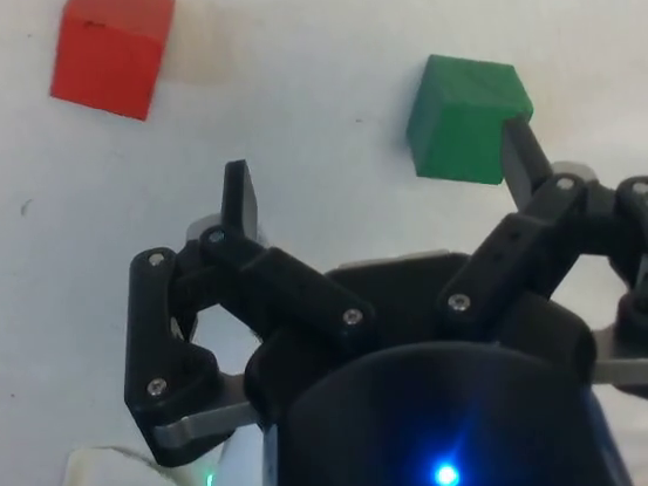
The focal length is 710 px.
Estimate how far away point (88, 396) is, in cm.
60.9
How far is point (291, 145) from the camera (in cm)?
43.9
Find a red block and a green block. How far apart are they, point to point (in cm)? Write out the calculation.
Red block: at (115, 26), depth ≈ 33.7 cm
Green block: at (464, 102), depth ≈ 36.6 cm
Offset in the image plane ≈ 17.5 cm
Depth offset = 36.6 - 33.7 = 2.9 cm
Distance = √(offset in the image plane² + depth offset²) = √(17.5² + 2.9²) = 17.7 cm
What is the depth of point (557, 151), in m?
0.443
